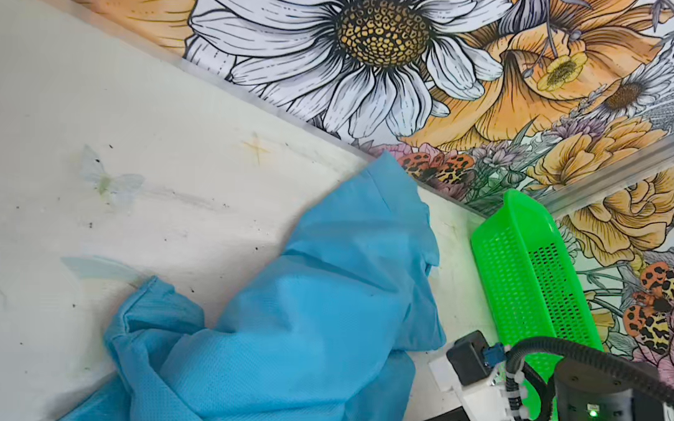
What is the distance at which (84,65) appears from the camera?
352 mm

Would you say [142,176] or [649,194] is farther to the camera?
[649,194]

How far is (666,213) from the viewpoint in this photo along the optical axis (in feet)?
2.25

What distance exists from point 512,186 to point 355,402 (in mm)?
564

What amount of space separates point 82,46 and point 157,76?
0.05 m

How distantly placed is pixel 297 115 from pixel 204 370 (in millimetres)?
340

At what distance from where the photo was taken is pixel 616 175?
74.4 cm

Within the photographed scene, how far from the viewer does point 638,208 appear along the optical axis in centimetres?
72.1

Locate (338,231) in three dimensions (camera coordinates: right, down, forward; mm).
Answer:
(4, 21, 435)

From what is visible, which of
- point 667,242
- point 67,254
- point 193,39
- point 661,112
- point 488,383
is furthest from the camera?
point 667,242

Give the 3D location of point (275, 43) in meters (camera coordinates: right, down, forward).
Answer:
(-0.057, -0.153, 0.452)

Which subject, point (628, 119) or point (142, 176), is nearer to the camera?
point (142, 176)

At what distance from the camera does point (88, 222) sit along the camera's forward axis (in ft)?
0.99

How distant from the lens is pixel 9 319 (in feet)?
0.82

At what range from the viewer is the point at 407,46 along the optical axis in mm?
470

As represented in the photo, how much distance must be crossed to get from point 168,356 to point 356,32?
13.15 inches

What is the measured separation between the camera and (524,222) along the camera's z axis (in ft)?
2.51

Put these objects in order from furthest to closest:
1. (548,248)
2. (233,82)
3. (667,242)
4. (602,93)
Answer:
1. (548,248)
2. (667,242)
3. (602,93)
4. (233,82)

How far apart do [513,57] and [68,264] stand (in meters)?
0.48

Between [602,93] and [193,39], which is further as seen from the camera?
[602,93]

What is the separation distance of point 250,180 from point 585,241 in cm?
68.9

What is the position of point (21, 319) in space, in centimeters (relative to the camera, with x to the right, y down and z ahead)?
(-16.8, 5.7, 25.4)

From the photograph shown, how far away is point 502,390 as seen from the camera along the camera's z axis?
0.31m
